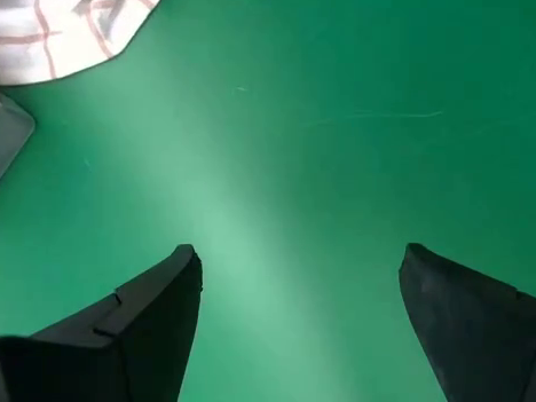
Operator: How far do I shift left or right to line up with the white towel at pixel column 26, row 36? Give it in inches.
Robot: Left by 9.1 in
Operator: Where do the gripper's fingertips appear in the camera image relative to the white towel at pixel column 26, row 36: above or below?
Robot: Below
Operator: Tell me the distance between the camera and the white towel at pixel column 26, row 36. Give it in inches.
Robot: 13.3 in
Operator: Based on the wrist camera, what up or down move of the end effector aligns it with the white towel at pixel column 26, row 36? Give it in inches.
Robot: Up by 3.2 in
